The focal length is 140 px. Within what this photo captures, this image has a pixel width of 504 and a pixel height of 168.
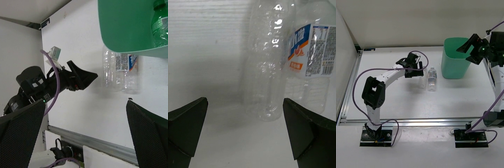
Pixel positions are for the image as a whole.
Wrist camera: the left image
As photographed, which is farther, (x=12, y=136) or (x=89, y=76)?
(x=89, y=76)

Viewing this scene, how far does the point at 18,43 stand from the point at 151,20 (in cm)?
80.5

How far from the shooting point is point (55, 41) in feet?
2.737

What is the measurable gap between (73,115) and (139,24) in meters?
0.561

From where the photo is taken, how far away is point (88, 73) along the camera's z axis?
1.512 feet

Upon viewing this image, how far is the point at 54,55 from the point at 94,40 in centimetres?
25.5

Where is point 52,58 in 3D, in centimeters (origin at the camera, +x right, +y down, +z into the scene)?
(-9.7, -7.6, 42.5)

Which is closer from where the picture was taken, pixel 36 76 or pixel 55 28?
pixel 36 76

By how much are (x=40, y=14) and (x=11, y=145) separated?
912mm

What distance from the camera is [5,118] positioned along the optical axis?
0.314ft

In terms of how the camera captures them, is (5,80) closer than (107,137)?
No

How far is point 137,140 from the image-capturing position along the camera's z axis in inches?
4.31

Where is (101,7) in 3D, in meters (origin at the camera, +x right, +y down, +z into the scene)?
(0.035, -0.154, 0.273)

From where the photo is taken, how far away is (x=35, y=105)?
128 mm

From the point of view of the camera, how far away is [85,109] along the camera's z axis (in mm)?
688

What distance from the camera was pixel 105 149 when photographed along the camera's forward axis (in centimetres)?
60.6

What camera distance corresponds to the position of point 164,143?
6.8cm
